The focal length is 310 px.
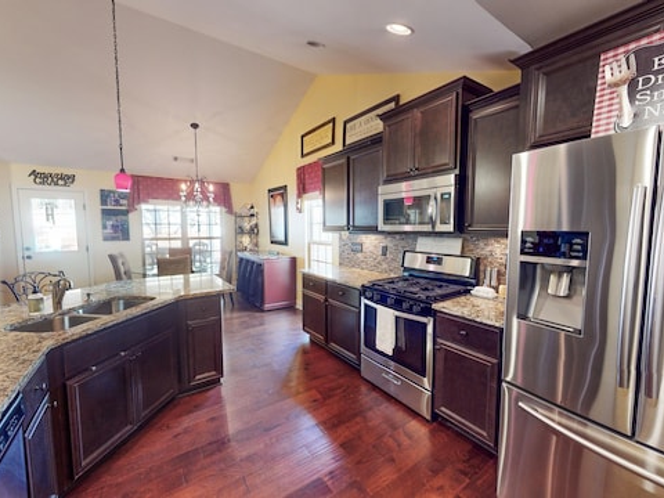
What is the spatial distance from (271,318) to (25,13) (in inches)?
163

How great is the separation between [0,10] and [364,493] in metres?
4.74

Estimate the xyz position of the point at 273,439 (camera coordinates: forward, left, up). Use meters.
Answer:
(2.07, 0.40, -1.27)

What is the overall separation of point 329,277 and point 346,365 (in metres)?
0.90

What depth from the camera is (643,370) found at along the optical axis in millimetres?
1148

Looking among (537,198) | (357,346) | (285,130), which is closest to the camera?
(537,198)

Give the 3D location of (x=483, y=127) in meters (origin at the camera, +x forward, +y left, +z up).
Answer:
(2.14, -1.02, 0.82)

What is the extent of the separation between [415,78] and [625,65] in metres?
1.91

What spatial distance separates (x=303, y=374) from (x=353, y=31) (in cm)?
281

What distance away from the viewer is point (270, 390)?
2.65 meters

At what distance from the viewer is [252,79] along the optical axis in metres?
4.05

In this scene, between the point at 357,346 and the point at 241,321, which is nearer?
the point at 357,346

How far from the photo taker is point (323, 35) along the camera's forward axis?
228cm

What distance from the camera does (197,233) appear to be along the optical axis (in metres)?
6.53

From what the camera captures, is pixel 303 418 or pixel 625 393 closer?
pixel 625 393

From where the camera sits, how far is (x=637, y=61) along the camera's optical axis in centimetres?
132

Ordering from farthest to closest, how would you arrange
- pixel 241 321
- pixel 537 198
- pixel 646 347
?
pixel 241 321, pixel 537 198, pixel 646 347

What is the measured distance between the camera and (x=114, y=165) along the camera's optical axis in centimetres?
540

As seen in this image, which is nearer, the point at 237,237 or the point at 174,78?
the point at 174,78

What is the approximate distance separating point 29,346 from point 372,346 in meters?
2.19

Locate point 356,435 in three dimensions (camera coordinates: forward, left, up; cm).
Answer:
(213, -16, -127)

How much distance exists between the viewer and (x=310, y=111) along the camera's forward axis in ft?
15.1

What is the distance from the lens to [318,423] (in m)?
2.23
